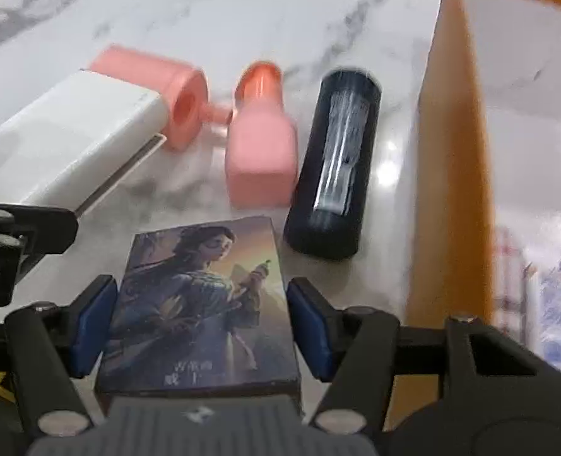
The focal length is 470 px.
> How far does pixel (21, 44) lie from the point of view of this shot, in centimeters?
approximately 38.8 centimeters
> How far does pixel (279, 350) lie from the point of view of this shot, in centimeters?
approximately 11.0 centimeters
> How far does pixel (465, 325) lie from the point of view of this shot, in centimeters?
approximately 9.3 centimeters
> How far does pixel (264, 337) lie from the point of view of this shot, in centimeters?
approximately 11.3 centimeters
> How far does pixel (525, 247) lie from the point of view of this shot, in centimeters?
approximately 27.5 centimeters
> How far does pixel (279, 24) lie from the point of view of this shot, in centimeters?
approximately 39.1 centimeters
